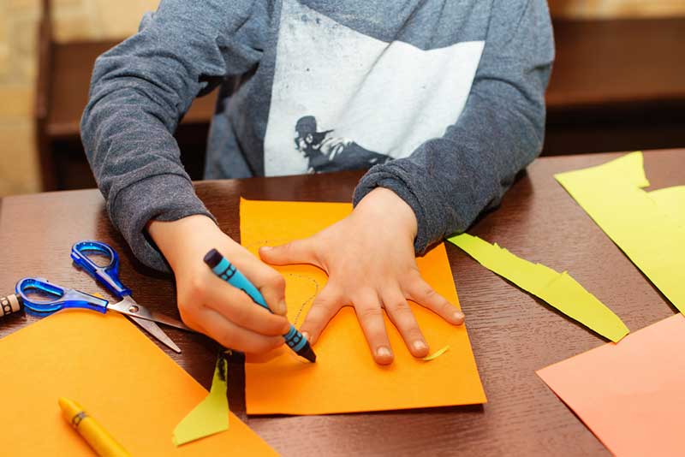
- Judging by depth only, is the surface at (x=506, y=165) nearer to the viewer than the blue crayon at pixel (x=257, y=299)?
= No.
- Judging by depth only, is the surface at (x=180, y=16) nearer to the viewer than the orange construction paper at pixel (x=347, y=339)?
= No.
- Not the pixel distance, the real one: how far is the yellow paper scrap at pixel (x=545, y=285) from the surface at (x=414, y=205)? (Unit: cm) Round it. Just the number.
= 11
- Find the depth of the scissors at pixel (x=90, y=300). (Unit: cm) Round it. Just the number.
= 70
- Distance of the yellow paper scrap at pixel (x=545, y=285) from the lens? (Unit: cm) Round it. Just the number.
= 74
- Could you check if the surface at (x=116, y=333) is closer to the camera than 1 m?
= Yes.
